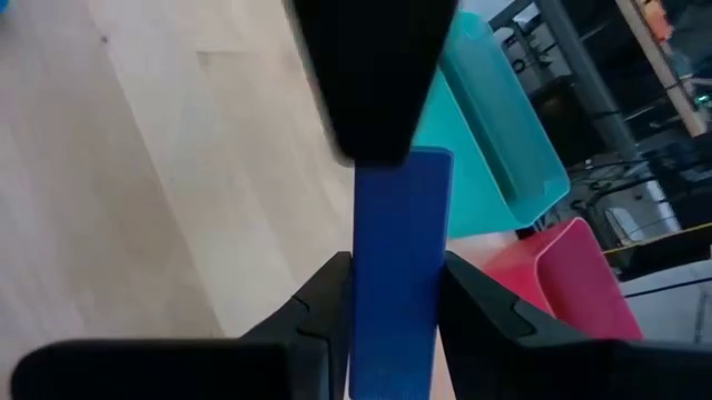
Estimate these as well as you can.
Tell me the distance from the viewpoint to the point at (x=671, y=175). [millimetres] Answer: 2375 millimetres
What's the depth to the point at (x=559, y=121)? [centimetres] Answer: 207.3 centimetres
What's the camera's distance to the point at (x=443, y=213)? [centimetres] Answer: 9.1 centimetres
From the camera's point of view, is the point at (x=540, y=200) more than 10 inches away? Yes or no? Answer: yes
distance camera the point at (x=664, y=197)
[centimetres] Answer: 245.0 centimetres
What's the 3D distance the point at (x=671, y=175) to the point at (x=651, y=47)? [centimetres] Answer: 98.8 centimetres
